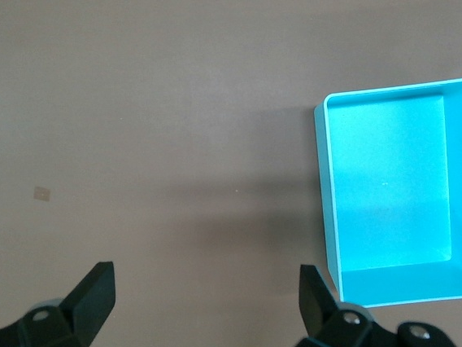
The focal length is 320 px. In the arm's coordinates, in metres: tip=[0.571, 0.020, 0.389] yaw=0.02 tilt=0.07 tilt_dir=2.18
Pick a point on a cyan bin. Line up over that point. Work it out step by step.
Cyan bin: at (330, 230)
Where the gripper would land: (231, 178)
Error right in the picture ≈ 0.158 m
Error up in the picture ≈ -0.076 m
Picture right, in the arm's axes = (cos(yaw), sin(yaw)) = (cos(0.02), sin(0.02)) = (1.000, 0.020)
Picture up, in the arm's axes = (-sin(yaw), cos(yaw)) = (-0.020, 1.000)
Move = error right × picture right + error up × picture up = 0.158 × (1.000, 0.020) + (-0.076) × (-0.020, 1.000) = (0.160, -0.073) m
New position = tip + move = (0.571, 0.020) + (0.160, -0.073) = (0.731, -0.053) m
Length of the move = √(0.160² + (-0.073)²) = 0.176 m
Lined up before moving (within 0.02 m)? 0.176 ≥ 0.02, so no
